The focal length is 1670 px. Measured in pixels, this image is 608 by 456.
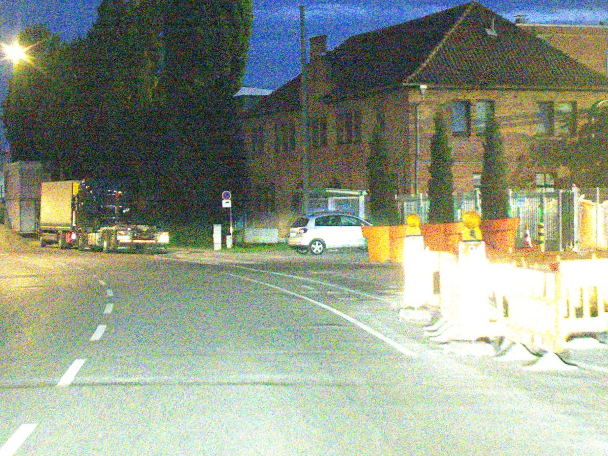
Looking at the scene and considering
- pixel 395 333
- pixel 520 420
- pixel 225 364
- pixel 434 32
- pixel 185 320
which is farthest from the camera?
pixel 434 32

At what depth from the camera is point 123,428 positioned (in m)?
12.0

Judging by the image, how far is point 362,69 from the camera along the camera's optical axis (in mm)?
79769

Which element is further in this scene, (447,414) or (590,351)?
(590,351)

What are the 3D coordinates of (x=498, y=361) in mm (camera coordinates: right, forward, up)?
(2138, 18462, -1462)

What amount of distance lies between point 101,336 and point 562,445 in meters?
11.2

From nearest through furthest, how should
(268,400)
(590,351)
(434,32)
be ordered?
(268,400), (590,351), (434,32)

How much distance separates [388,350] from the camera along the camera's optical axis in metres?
19.5

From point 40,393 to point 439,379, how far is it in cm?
392

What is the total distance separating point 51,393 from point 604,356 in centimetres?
667

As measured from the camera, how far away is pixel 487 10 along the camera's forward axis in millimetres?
74721

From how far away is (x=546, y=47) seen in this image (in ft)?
242

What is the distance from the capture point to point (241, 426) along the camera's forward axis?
39.8 ft

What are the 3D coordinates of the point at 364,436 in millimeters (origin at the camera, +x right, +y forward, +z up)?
(426, 11704, -1450)

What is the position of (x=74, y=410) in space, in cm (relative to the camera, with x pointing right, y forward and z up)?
(-181, 1317, -143)

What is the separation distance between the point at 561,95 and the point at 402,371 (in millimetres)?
56702

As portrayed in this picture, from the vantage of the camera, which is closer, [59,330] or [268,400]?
[268,400]

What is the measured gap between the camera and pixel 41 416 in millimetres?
12953

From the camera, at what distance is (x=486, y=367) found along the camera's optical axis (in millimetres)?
17624

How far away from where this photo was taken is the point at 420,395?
1477cm

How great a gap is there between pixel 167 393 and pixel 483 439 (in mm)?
3845

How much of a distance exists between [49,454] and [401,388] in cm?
501
